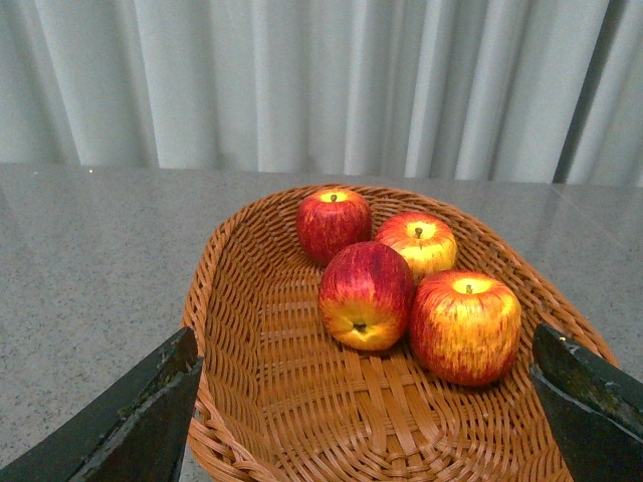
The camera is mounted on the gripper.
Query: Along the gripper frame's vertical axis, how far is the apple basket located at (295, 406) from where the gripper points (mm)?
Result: In the gripper's own frame, the vertical correction needed to align with the apple basket located at (295, 406) is 138 mm down.
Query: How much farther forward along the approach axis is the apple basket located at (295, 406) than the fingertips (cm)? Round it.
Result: In the gripper's forward direction, the gap from the tips to the apple basket located at (295, 406) measures 9 cm.
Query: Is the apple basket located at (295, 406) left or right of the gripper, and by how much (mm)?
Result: The lateral offset of the apple basket located at (295, 406) from the gripper fingertips is 24 mm left.
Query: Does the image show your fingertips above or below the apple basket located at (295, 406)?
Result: The fingertips appear above the apple basket located at (295, 406) in the image.
